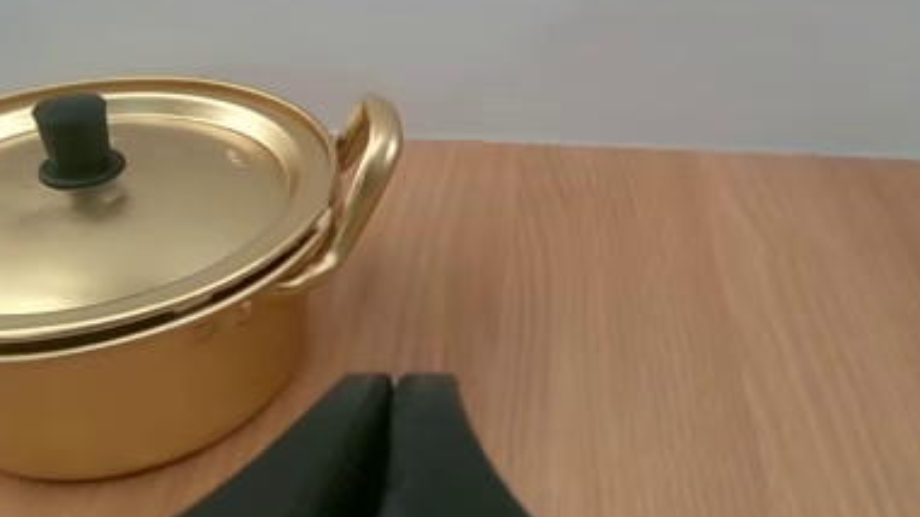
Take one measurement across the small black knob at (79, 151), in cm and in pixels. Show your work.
Physical span ≈ 2.9 cm
Edges: (73, 96), (84, 187)
Span in the image = √((84 − 73)² + (187 − 96)²) = 92 px
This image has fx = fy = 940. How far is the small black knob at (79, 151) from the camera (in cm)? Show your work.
Depth = focal length × physical span / span in the image = 940 × 2.9 / 92 = 29.6 cm
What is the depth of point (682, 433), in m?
0.31
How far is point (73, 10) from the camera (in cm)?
48.8
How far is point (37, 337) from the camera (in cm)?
23.6
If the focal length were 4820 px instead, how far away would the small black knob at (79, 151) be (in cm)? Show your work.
Depth = focal length × physical span / span in the image = 4820 × 2.9 / 92 = 151.9 cm
